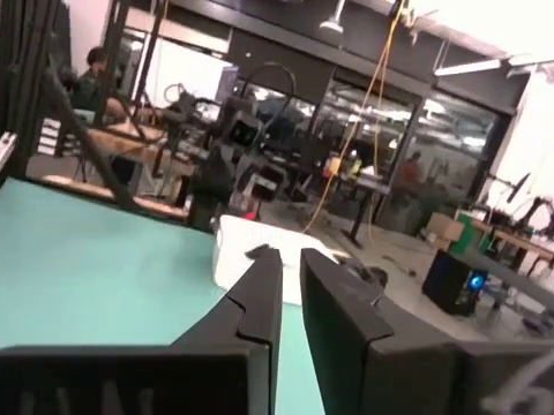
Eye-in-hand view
Input: Depth reading at the spot at pixel x=164, y=319? (in metres)
Output: Around 0.44 m.
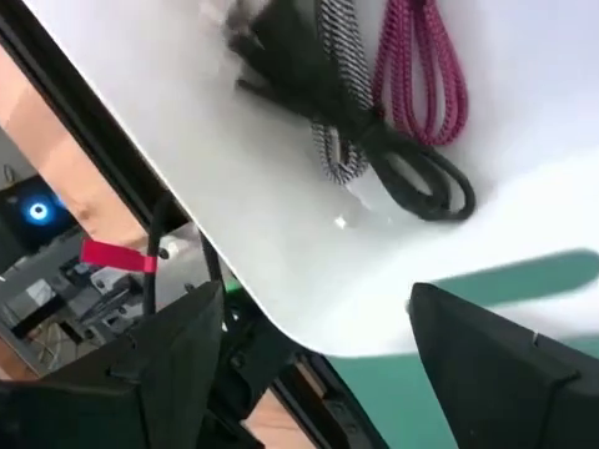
Input: Depth reading at the spot at pixel x=293, y=424? (in metres)
Output: Around 0.33 m.
